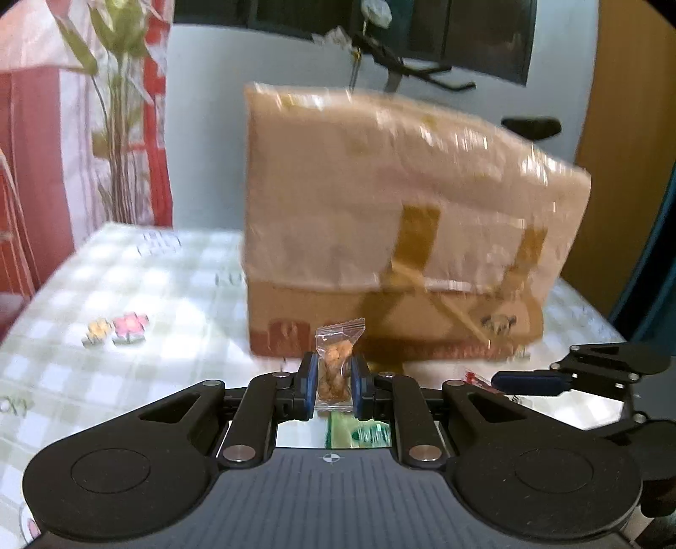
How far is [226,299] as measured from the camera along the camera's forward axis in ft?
1.148

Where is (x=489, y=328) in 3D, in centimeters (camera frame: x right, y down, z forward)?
(15.4, 4.2, 28.1)

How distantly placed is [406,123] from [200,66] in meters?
1.073

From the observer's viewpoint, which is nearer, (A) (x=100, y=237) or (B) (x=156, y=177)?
(A) (x=100, y=237)

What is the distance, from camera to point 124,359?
251mm

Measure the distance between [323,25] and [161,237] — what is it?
1544mm

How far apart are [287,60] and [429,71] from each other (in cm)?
63.8

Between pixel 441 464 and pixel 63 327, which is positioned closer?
pixel 441 464

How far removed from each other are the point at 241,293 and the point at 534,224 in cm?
31.4

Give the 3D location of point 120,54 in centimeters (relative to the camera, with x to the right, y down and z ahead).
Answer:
(-40.5, -44.3, 37.6)

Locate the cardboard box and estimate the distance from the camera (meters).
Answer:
(406, 236), 0.216 meters

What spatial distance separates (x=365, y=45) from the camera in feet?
3.372

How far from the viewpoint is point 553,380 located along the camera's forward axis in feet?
0.610

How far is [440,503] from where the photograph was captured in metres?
0.043

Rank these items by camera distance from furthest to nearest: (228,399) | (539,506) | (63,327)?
(63,327), (228,399), (539,506)

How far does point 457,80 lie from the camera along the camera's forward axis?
3.790 feet

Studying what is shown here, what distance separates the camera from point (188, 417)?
7.1 centimetres

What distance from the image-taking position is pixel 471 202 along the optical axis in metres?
0.203

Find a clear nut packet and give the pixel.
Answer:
[336,372]
